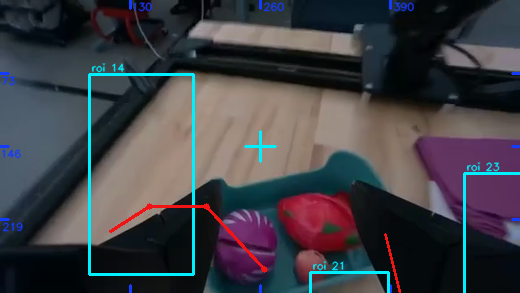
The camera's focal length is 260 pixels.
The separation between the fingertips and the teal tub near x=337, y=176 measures 15.0 cm.
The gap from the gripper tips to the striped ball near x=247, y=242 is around 10.8 cm.
